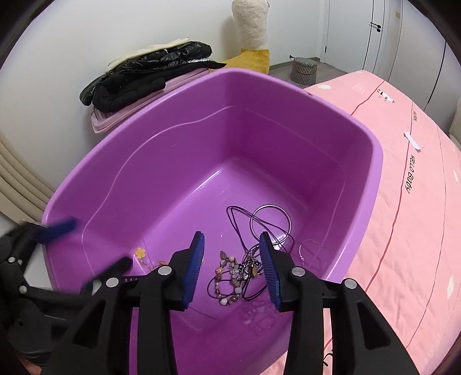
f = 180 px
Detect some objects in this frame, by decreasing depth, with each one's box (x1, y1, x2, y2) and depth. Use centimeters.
woven gray basket: [290, 57, 317, 86]; 130.0 cm
black folded jacket: [92, 60, 226, 112]; 60.0 cm
black folded jacket: [80, 41, 212, 106]; 59.4 cm
purple plastic tub: [44, 69, 382, 375]; 30.6 cm
beaded bracelet: [214, 251, 262, 306]; 25.7 cm

